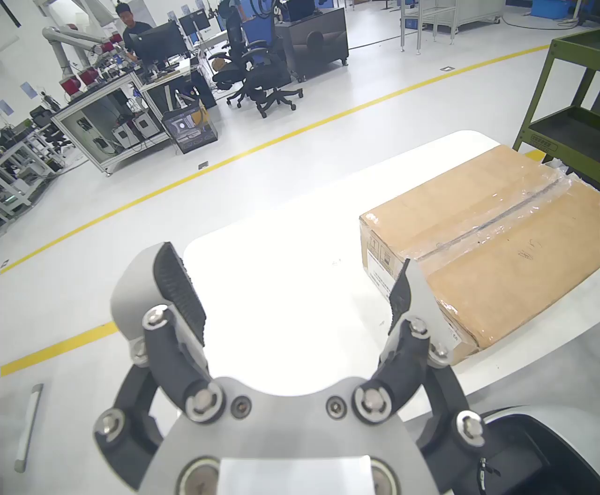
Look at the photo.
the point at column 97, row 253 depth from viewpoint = 1.9 m
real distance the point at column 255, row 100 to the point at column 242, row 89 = 0.6 m
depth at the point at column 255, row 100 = 2.7 m
